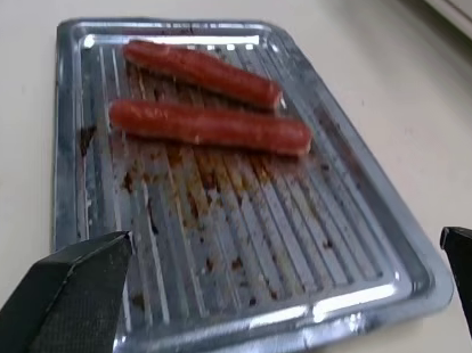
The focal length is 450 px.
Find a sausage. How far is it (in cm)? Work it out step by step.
Pixel: (192, 66)
Edges: (126, 44), (280, 97)
Span in pixels = sqrt((280 - 126)^2 + (97 - 44)^2) = 163 px
Actual span: about 9.2 cm
Depth = focal length * actual span / span in pixels = 450 * 9.2 / 163 = 25.4 cm
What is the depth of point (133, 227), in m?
0.19
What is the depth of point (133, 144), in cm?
22.0
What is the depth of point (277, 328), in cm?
16.0
